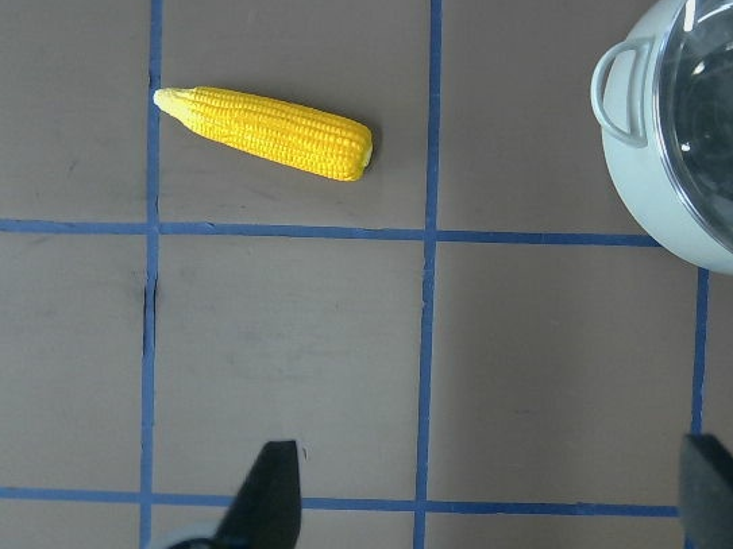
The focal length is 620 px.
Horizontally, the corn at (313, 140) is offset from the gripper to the left.
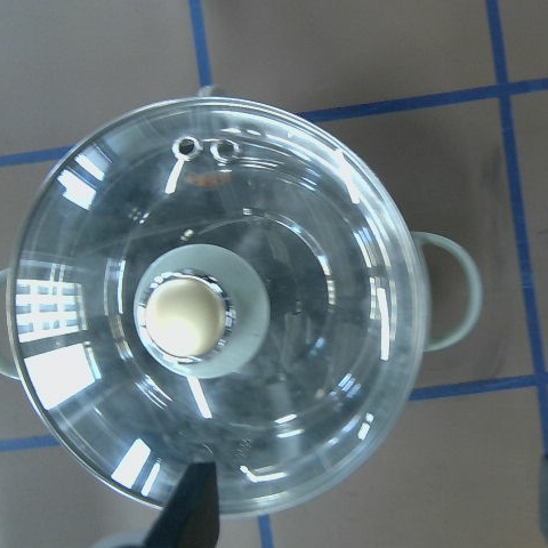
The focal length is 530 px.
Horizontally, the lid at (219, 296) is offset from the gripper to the left.
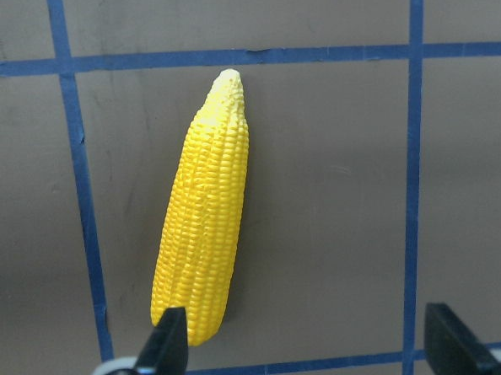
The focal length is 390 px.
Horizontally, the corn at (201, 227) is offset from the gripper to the left.
